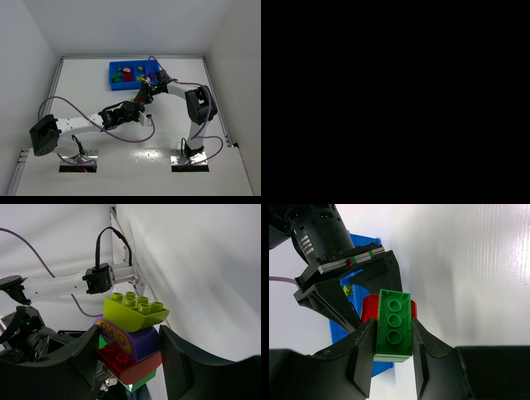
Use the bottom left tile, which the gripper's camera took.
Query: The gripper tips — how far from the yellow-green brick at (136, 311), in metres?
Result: About 0.032 m.
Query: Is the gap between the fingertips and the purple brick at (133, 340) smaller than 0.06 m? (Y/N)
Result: Y.
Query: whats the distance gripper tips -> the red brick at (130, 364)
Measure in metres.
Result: About 0.038 m.
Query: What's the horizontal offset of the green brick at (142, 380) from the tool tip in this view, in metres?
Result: 0.009 m right.
